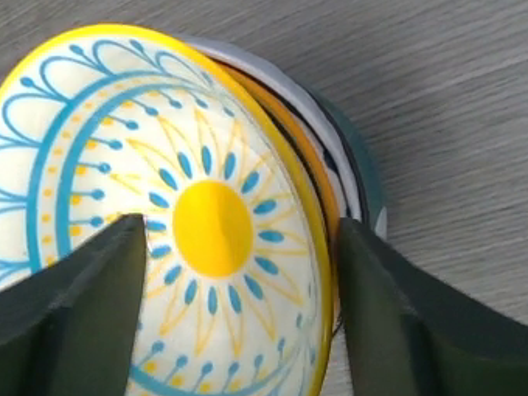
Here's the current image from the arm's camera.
State the lateral offset of the patterned bowl seen at (117, 121) with respect to the gripper tips.
Options: 3.8 centimeters right | 3.8 centimeters left
3.8 centimeters left

how far is the patterned bowl seen at (117, 121) in front of gripper along the direction its pointing
Options: 3.2 centimeters | 2.1 centimeters | 4.8 centimeters | 1.4 centimeters
4.8 centimeters

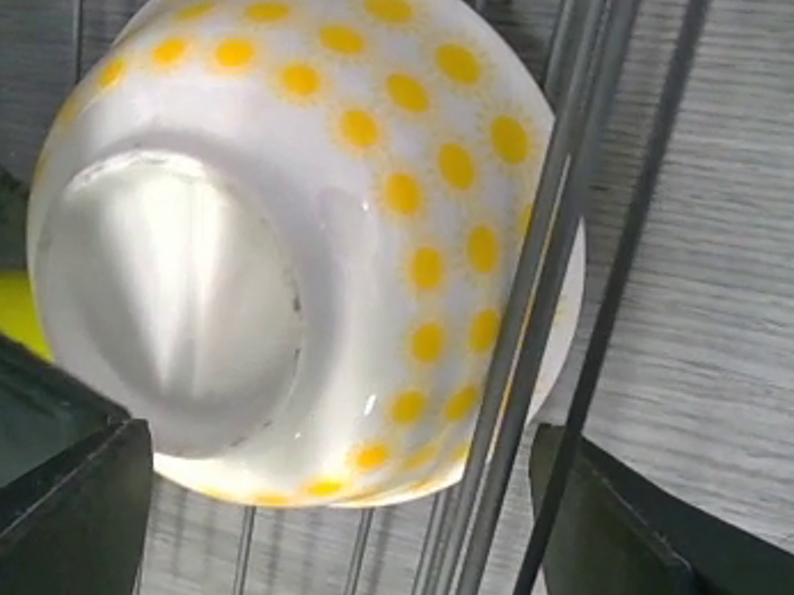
State the lateral offset of the patterned bowl seen at (284, 186) with respect to the gripper tips. [centimetres]
0.8 centimeters left

how far is the patterned bowl seen at (284, 186) in front of gripper along the direction its pointing
Options: 2.4 centimeters | 4.3 centimeters
2.4 centimeters

